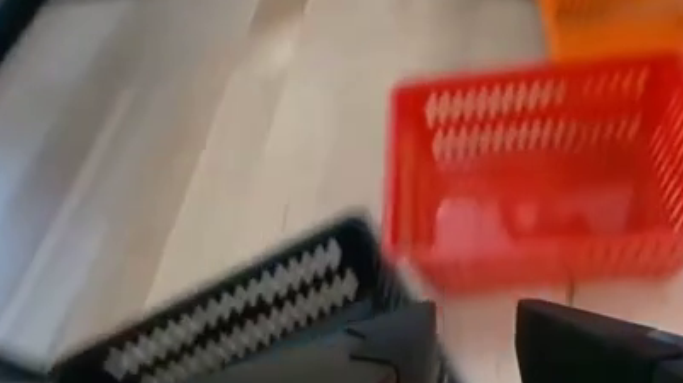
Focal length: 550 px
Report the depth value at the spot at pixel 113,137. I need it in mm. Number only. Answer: 500
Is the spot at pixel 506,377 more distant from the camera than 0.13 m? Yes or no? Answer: Yes.
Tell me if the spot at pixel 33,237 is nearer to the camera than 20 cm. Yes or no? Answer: No.
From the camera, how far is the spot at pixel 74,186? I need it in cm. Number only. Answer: 46.6
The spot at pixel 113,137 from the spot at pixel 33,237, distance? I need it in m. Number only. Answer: 0.108
